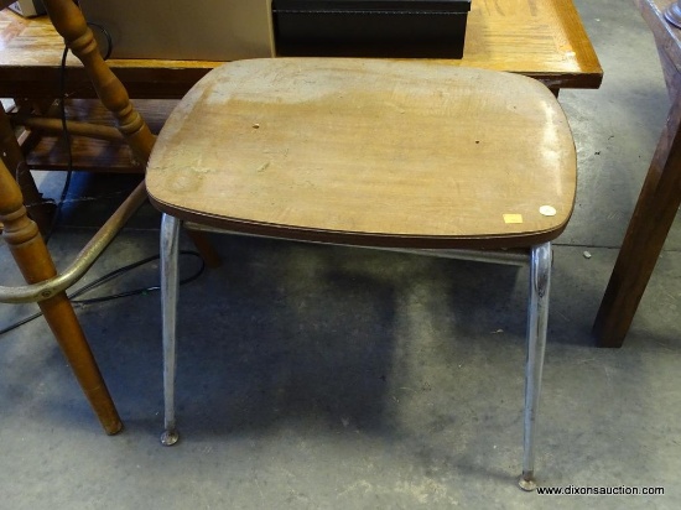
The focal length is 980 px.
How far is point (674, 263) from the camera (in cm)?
210.0
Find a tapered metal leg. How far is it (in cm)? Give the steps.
Location: (534, 354)
Edges: (526, 488), (541, 245)
Apparent span = sqrt((541 - 526)**2 + (488 - 245)**2) = 243 px
Actual span ~ 36.0 cm
Distance from the camera = focal length * actual span / apparent span = 980 * 36.0 / 243 = 145.2 cm
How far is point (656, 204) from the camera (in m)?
1.67
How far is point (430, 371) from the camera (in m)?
1.88
